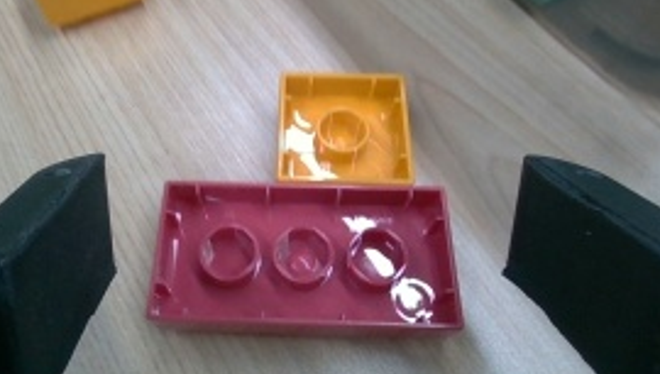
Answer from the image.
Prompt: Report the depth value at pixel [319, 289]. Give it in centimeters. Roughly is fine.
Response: Along the camera's viewing axis, pixel [319, 289] is 12 cm out.

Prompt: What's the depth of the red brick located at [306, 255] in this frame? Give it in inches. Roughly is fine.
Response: The range from the camera to the red brick located at [306, 255] is 5 in.

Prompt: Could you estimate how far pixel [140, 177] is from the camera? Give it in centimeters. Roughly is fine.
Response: The distance between the lens and pixel [140, 177] is 13 cm.

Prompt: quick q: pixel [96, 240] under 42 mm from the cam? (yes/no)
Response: No

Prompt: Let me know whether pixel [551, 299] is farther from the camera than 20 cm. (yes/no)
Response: No

